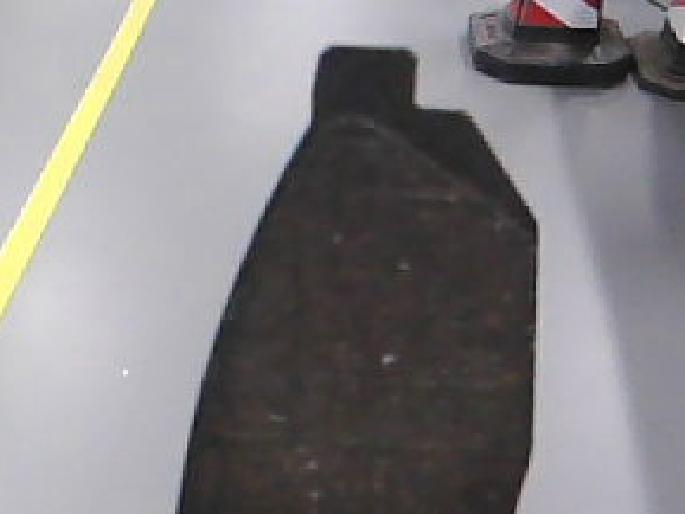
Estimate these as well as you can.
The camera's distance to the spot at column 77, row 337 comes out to 179 cm.
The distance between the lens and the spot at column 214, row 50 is 277 cm.
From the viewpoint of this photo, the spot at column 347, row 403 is 12 cm away.
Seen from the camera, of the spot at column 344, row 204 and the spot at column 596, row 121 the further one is the spot at column 596, row 121.
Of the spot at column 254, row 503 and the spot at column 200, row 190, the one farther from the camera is the spot at column 200, row 190.
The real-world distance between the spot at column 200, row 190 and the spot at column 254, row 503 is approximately 210 cm.
